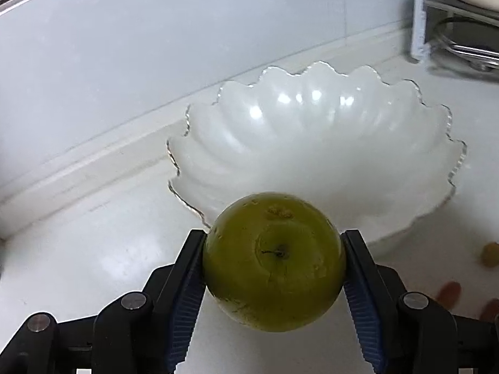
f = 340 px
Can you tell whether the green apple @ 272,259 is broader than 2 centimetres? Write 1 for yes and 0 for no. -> 1
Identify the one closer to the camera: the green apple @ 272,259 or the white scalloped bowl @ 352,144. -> The green apple.
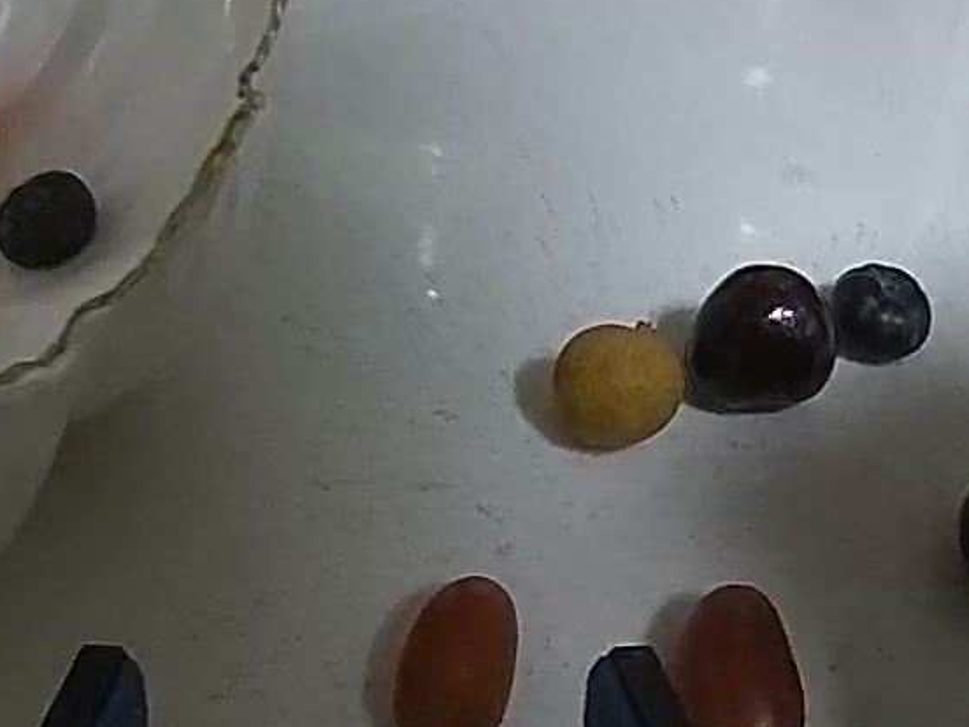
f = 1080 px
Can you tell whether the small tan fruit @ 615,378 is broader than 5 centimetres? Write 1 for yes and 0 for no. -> 0
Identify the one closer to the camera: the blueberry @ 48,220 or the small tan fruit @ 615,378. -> The small tan fruit.
